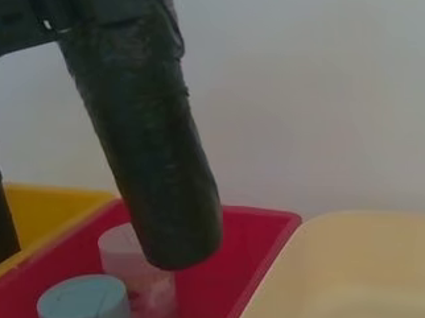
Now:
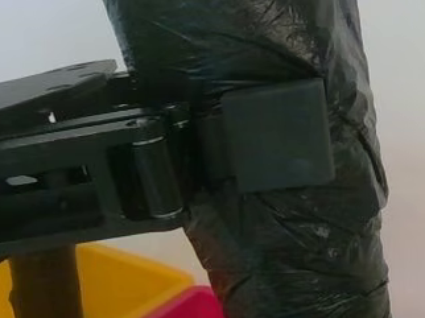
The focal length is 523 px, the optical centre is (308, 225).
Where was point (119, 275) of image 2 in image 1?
[44, 205]
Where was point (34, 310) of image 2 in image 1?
out of view
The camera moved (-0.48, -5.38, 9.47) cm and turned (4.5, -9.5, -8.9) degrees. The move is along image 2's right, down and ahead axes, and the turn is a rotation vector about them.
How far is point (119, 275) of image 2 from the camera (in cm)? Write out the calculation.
Same point in image 1: (44, 205)
Lens distortion: small
Without the rotation = (44, 205) rotated by (-4.5, 9.5, 8.9) degrees = (148, 215)
Parallax in y = 215 - 275 = -60 px
Pixels from centre = 215 - 225 = -10 px
Depth = (focal length × move down - pixels from centre × move ahead) / parallax = (523 × (-5.38) - (-10) × 9.47) / (-60) = (-2813.74 - (-94.7)) / (-60) = -2719.04 / (-60) = 45.3 cm
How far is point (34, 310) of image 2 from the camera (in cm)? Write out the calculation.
Same point in image 1: out of view, so can't triangulate
Depth ≈ 38.4 cm
